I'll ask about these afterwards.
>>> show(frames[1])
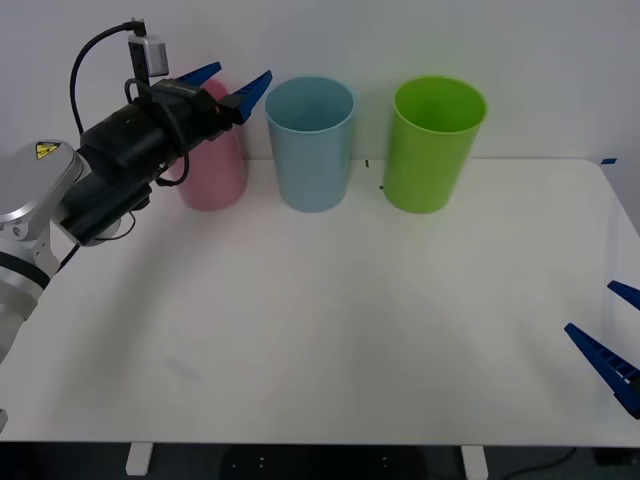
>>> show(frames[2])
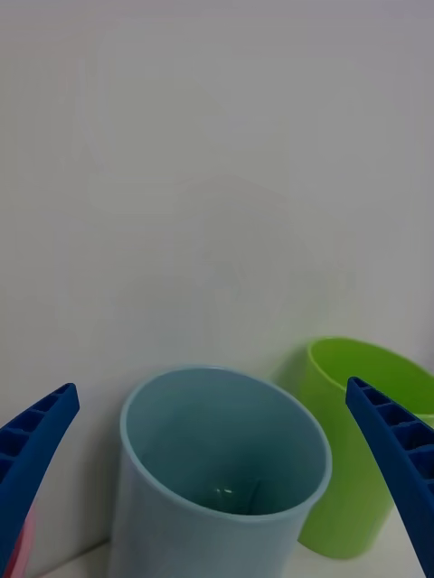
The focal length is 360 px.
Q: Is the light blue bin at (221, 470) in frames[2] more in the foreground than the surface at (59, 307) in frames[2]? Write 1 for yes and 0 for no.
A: 0
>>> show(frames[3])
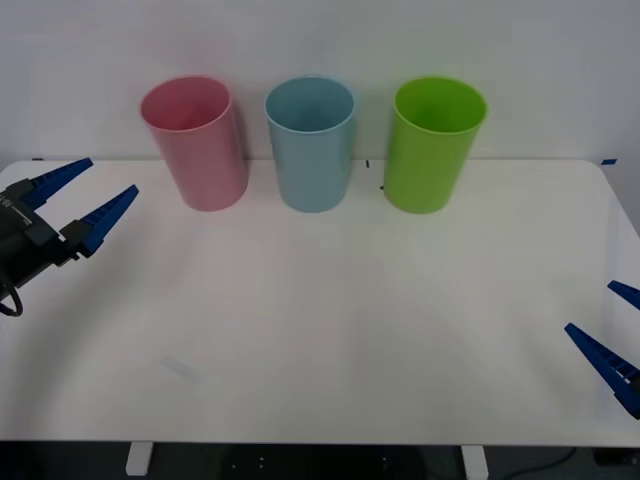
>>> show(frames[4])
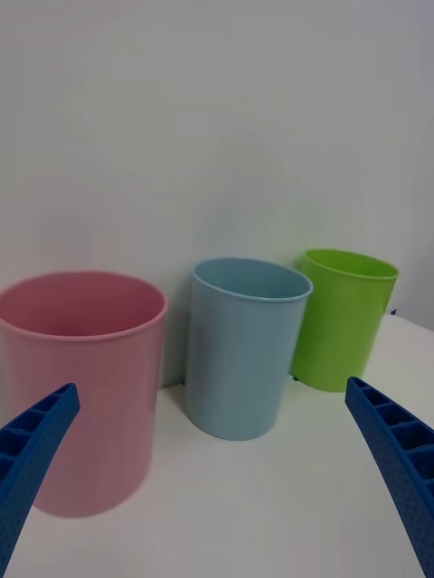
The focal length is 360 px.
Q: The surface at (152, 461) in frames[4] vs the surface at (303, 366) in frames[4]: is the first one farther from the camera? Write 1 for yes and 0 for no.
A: 0
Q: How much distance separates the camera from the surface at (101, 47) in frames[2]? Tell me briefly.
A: About 0.213 meters.
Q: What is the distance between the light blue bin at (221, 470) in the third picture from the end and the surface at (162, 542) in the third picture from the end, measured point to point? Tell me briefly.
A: 0.161 meters or so.
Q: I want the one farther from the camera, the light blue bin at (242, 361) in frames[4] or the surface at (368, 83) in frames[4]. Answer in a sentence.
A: That would be the surface at (368, 83) in frames[4].
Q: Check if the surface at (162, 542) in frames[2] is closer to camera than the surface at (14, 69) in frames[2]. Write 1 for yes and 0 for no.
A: 0
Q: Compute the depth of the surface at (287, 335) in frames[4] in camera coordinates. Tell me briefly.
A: Roughly 0.459 meters.
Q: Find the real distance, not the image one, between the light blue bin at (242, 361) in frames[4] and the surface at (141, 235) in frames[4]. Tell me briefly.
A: Around 0.212 meters.
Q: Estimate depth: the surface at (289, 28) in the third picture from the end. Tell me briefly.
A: About 0.282 meters from the camera.
